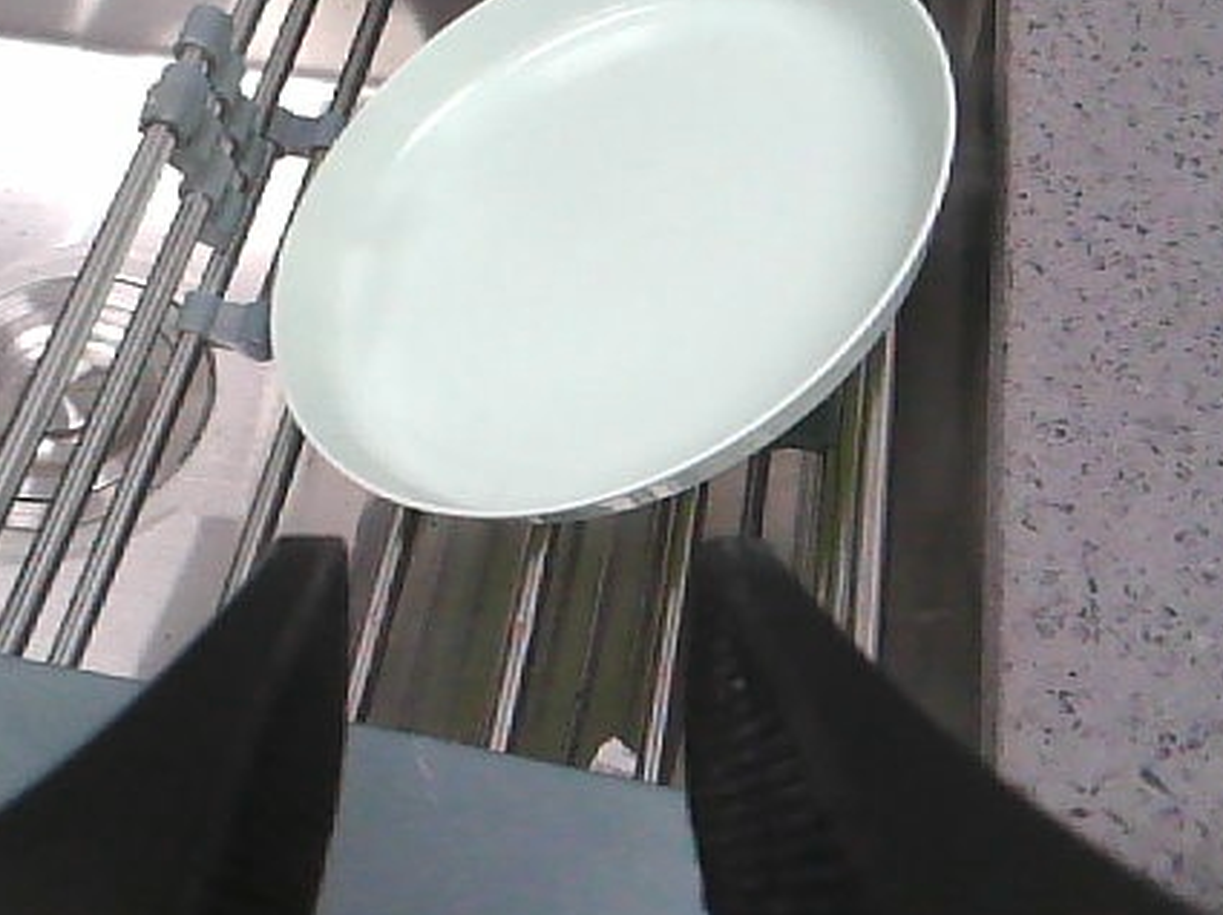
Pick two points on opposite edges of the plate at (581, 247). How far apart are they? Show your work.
Actual size: about 17.5 cm
Endpoints: (296, 419), (935, 36)
Size in pixels = sqrt((935 - 296)^2 + (419 - 36)^2) = 745 px
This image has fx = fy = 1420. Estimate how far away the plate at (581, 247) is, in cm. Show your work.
Distance from the camera = focal length * actual size / size in pixels = 1420 * 17.5 / 745 = 33.4 cm
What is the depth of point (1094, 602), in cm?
25.3
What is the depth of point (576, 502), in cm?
29.1
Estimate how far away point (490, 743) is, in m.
0.317
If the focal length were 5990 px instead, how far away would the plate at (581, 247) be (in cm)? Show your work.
Distance from the camera = focal length * actual size / size in pixels = 5990 * 17.5 / 745 = 140.7 cm
